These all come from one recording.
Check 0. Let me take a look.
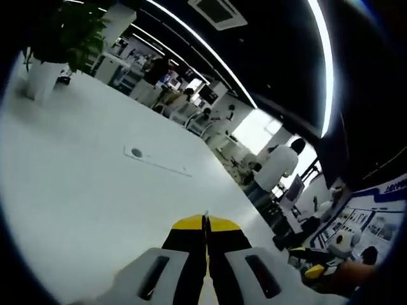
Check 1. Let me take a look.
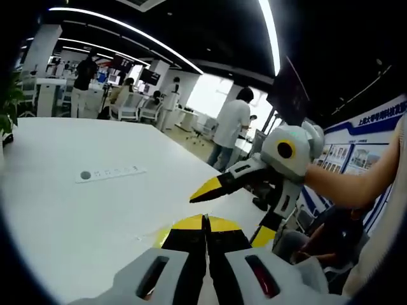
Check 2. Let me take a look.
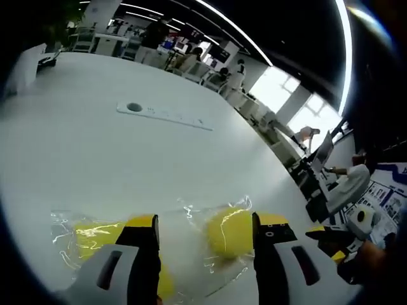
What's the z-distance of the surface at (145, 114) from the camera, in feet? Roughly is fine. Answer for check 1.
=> 10 feet
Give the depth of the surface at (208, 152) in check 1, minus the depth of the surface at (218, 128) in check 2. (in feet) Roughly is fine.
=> 11 feet
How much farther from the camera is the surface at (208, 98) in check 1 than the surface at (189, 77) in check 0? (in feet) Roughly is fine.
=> 7 feet
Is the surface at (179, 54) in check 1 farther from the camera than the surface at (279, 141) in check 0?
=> no
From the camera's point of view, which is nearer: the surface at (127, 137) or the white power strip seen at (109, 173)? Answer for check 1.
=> the white power strip seen at (109, 173)
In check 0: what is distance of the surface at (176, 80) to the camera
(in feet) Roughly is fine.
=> 10 feet
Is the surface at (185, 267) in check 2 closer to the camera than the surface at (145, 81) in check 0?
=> yes
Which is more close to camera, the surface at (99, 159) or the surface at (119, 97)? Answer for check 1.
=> the surface at (99, 159)
